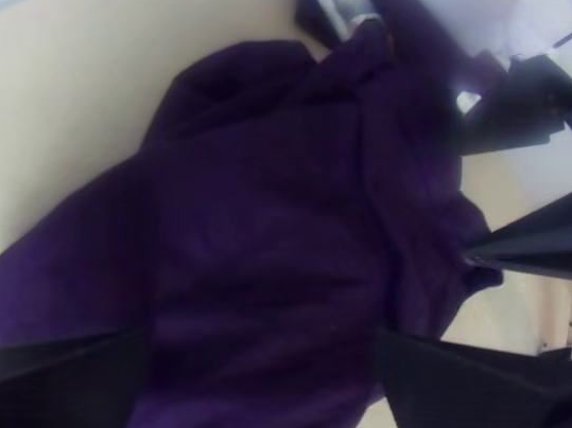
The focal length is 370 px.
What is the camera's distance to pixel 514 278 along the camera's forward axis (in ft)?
1.318

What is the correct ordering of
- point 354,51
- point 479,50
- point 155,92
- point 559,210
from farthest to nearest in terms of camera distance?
point 479,50 > point 155,92 > point 354,51 > point 559,210

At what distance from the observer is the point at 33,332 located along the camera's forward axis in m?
0.099

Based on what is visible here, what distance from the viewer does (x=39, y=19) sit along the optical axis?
0.673 feet

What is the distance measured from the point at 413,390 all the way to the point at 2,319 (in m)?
0.137

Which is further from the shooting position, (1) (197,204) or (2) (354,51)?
(2) (354,51)

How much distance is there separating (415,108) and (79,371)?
209mm

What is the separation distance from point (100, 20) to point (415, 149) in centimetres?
24.8

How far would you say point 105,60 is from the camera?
222mm

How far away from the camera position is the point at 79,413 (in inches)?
2.32

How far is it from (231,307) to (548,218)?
12.5 centimetres

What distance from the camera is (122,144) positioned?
0.208 m

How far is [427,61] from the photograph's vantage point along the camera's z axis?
0.993 feet

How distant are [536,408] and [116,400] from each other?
0.091m

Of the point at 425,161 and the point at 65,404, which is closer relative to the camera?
the point at 65,404

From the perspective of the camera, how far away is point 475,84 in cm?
32.9

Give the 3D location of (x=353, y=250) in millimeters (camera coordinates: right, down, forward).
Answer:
(30, 16, 157)

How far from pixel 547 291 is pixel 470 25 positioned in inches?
16.38

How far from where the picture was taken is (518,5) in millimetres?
293

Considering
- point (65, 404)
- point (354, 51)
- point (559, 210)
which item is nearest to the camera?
point (65, 404)

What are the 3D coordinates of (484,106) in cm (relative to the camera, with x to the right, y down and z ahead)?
(11.2, -6.3, 17.9)

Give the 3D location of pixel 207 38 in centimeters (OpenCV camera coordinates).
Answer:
(-6.3, -14.9, 27.8)

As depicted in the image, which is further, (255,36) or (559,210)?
(255,36)
